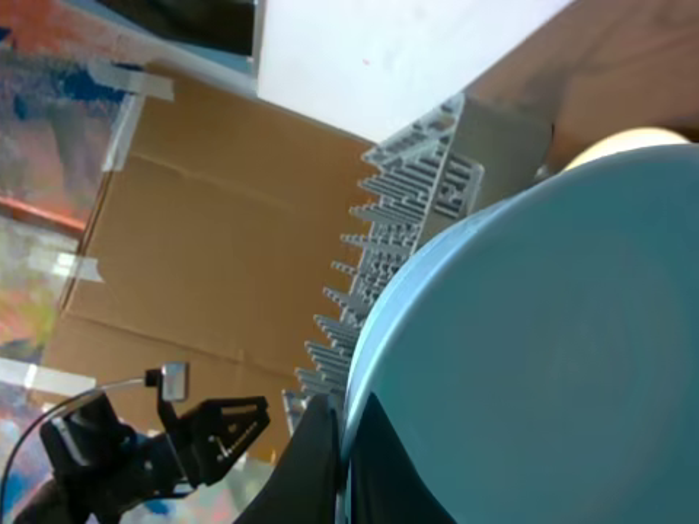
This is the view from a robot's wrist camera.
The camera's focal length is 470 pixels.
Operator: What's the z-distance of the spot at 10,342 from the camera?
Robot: 100.9 cm
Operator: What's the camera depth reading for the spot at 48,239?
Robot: 103.2 cm
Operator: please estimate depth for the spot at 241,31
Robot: 102.2 cm
